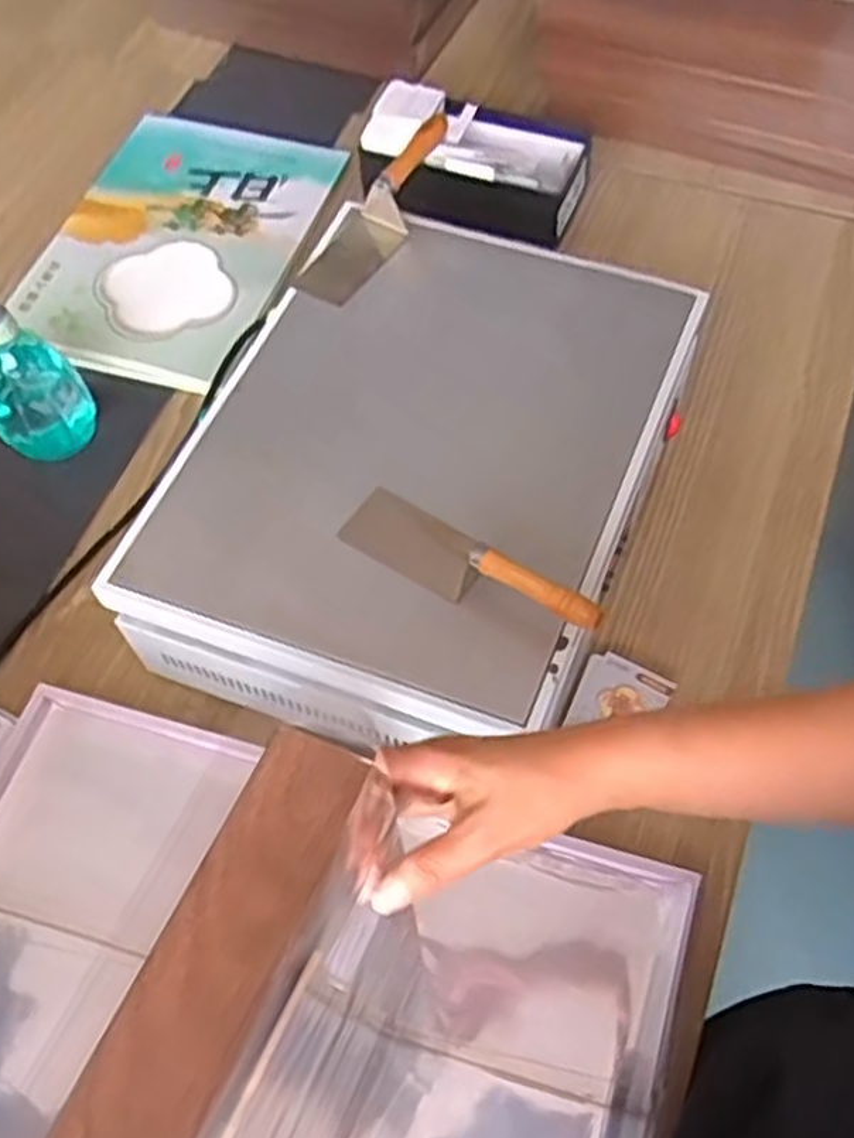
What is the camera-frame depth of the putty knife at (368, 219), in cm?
80.0
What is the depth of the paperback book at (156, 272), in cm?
97.5
